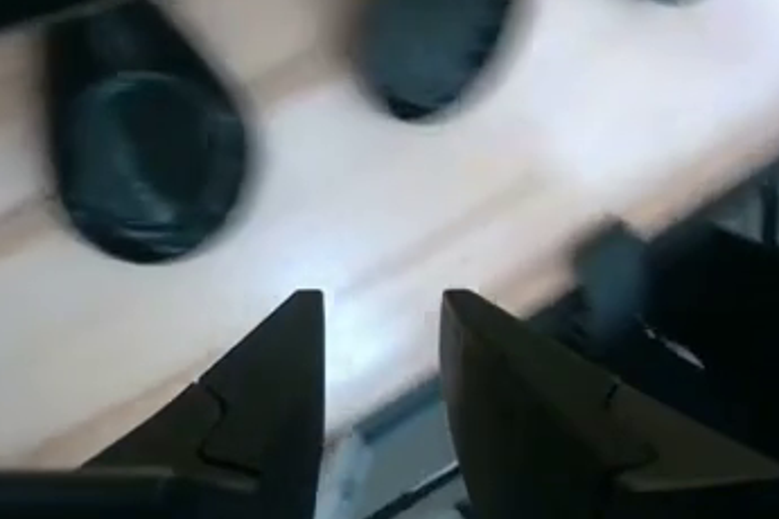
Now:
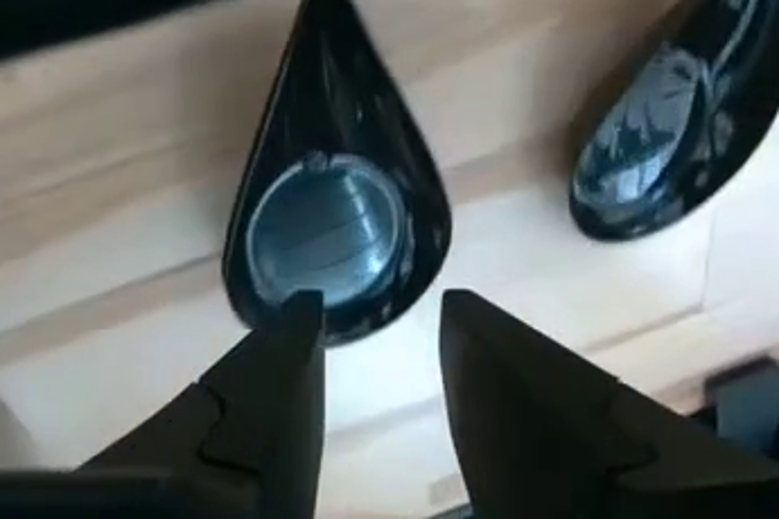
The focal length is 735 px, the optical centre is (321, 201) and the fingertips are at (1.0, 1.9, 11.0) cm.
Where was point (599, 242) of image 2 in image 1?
[420, 125]
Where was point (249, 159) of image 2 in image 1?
[49, 94]
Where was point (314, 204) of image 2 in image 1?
[126, 122]
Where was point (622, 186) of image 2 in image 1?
[422, 68]
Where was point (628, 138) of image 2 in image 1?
[412, 22]
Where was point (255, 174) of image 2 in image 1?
[61, 107]
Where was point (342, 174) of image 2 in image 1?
[145, 91]
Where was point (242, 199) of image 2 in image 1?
[57, 132]
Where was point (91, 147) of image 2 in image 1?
out of view
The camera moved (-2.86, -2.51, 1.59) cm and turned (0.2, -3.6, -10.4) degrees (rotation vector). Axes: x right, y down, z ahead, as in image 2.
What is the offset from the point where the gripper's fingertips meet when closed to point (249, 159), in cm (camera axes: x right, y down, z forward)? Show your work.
Match in image 1: (49, 94)
Lens distortion: small
With the camera's turn undone = (49, 94) rotated by (-0.2, 3.6, 10.4) degrees = (123, 56)
Shift in x = 123 - 249 = -126 px
Pixels from centre = 123 - 321 = -198 px
Depth = (focal length × move right - pixels from centre × move ahead) / shift = (735 × (-2.86) - (-198) × 1.59) / (-126) = (-2102.1 - (-314.82)) / (-126) = -1787.28 / (-126) = 14.2 cm
Right of the camera = (x - centre x) × depth / focal length = (249 - 321) × 14.2 / 735 = -1.4 cm
Down from the camera = (y - centre y) × depth / focal length = (159 - 201) × 14.2 / 735 = -0.8 cm
From the fingertips = (right, down, depth) - fingertips = (-1.4, -0.8, 14.2) - (1.0, 1.9, 11.0) = (-2.4, -2.7, 3.2) cm
Between the fingers? no
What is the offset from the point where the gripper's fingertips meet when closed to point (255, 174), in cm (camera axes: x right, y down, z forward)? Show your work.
Match in image 1: (61, 107)
Lens distortion: small
With the camera's turn undone = (61, 107) rotated by (-0.2, 3.6, 10.4) degrees = (132, 71)
Shift in x = 132 - 255 = -123 px
Pixels from centre = 132 - 321 = -189 px
Depth = (focal length × move right - pixels from centre × move ahead) / shift = (735 × (-2.86) - (-189) × 1.59) / (-123) = (-2102.1 - (-300.51)) / (-123) = -1801.59 / (-123) = 14.6 cm
Right of the camera = (x - centre x) × depth / focal length = (255 - 321) × 14.6 / 735 = -1.3 cm
Down from the camera = (y - centre y) × depth / focal length = (174 - 201) × 14.6 / 735 = -0.5 cm
From the fingertips = (right, down, depth) - fingertips = (-1.3, -0.5, 14.6) - (1.0, 1.9, 11.0) = (-2.3, -2.4, 3.6) cm
Between the fingers? no
